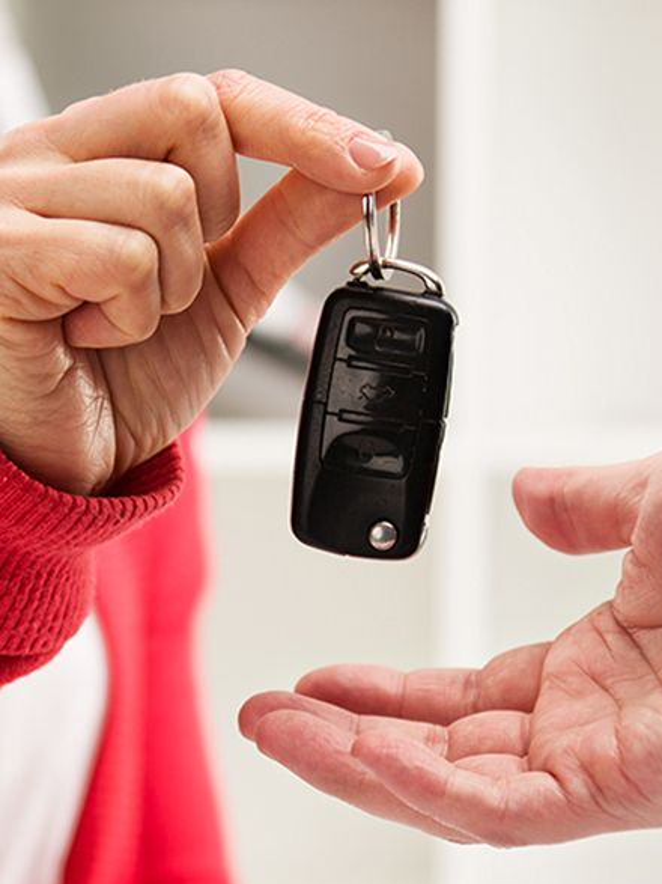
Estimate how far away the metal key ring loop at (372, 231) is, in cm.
48.9
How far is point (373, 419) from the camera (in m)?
0.50
